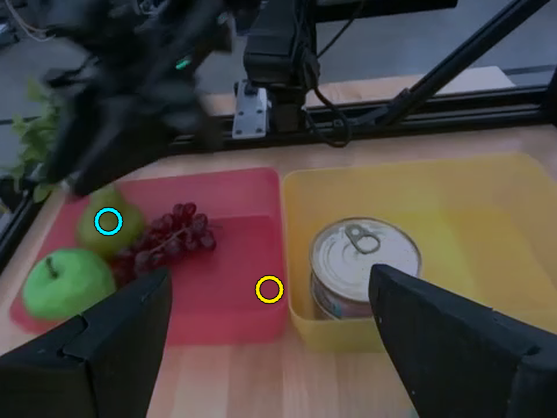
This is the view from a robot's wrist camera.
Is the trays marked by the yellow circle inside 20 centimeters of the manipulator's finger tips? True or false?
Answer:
false
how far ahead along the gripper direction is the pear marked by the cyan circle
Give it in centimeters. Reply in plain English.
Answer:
The forward distance from the fingertips along the approach axis to the pear marked by the cyan circle is 28.5 centimeters.
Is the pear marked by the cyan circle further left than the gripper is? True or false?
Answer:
true
